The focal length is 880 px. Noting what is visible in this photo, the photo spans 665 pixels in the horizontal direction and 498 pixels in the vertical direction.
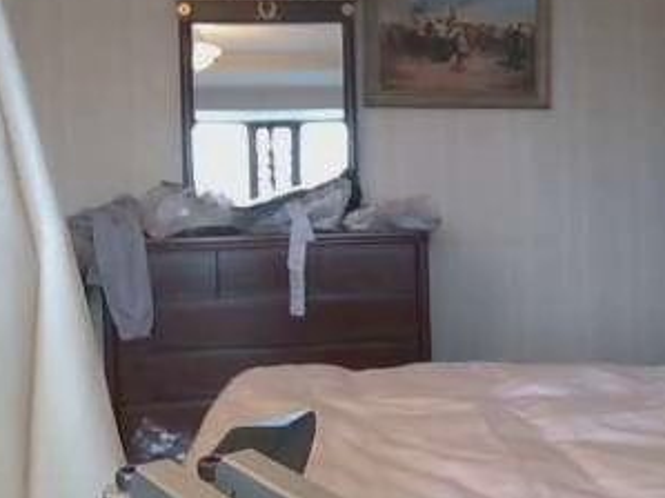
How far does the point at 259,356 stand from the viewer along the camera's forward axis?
3.239 m

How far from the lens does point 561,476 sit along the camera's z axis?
1.003 m

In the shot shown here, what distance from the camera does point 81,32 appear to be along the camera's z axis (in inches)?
144.51

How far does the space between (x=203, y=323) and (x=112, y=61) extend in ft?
3.903

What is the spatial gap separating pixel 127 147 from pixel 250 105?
516mm

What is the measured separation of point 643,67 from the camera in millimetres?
3697

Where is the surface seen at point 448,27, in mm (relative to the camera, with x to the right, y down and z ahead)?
(494, -942, 3680)

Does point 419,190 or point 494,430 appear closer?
point 494,430

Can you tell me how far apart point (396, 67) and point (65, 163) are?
1.389 metres

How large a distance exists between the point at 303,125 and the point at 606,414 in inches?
99.92

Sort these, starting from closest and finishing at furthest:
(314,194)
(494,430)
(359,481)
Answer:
(359,481) → (494,430) → (314,194)

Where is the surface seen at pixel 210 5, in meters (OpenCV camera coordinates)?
(-0.481, -0.986, 3.632)

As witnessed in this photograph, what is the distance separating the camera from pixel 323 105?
3659mm

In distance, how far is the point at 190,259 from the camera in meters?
3.227

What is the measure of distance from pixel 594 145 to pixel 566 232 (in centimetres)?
40.2

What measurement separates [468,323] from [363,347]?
2.187 feet

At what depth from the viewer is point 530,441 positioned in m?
1.178

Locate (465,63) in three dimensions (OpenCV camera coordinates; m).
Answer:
(0.572, -0.794, 3.687)

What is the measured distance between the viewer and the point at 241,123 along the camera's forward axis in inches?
143.85

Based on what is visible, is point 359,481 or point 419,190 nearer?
point 359,481

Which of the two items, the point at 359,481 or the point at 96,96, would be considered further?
the point at 96,96

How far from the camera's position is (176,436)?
323.1cm

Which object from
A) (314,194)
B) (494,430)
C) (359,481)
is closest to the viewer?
(359,481)
